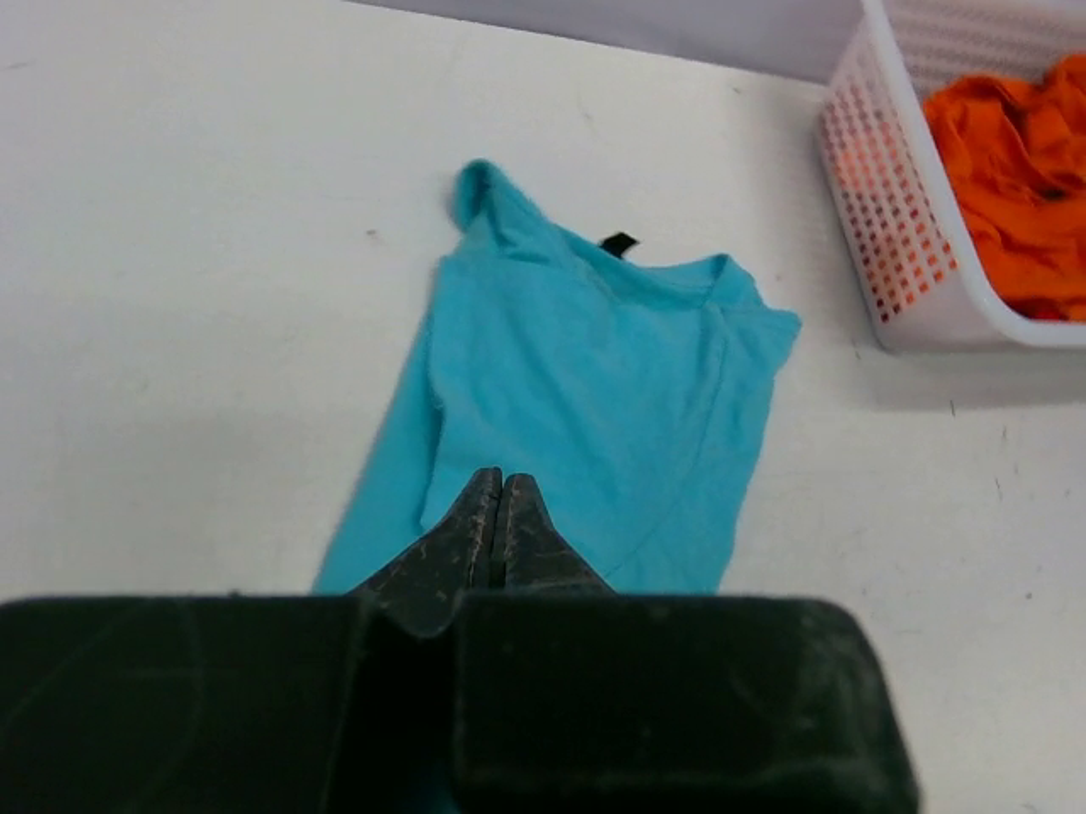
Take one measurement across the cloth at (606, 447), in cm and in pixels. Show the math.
Real span: about 19.4 cm
Edge pixels: (403, 377), (742, 495)
Apparent span = sqrt((742 - 403)^2 + (495 - 377)^2) = 359 px
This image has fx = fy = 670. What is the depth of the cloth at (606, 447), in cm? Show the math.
Distance = focal length * real span / apparent span = 670 * 19.4 / 359 = 36.2 cm
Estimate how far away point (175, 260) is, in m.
0.33
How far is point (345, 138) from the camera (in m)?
0.38
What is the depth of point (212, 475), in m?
0.30
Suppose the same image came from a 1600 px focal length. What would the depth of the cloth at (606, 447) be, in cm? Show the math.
Distance = focal length * real span / apparent span = 1600 * 19.4 / 359 = 86.5 cm
